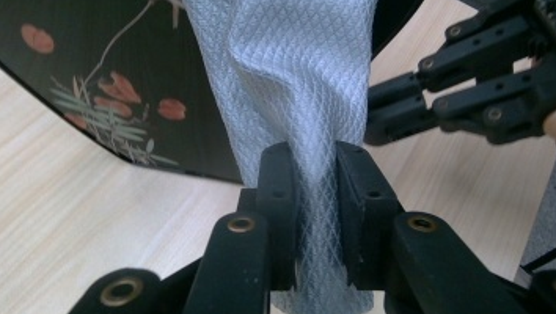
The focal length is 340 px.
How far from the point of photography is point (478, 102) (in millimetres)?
151

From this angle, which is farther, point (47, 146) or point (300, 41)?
point (47, 146)

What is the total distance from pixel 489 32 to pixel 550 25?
0.082 ft

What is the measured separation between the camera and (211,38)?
0.332ft

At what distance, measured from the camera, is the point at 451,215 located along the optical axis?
0.867ft

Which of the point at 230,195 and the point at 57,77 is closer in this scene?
the point at 57,77

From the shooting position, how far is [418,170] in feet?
0.905

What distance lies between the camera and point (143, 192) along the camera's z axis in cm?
25.1

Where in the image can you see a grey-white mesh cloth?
[292, 79]

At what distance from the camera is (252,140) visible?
0.351ft

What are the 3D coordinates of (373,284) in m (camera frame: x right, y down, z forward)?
(0.022, 0.029, 0.078)

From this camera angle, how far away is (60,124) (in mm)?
264

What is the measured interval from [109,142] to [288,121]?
0.173 m

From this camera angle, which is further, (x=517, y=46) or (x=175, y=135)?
(x=175, y=135)

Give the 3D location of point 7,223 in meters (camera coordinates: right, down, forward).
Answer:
(-0.187, 0.046, 0.236)

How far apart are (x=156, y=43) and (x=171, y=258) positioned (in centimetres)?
15.1

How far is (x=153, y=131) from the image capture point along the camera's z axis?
8.16 inches

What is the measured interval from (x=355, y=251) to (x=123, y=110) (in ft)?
0.530
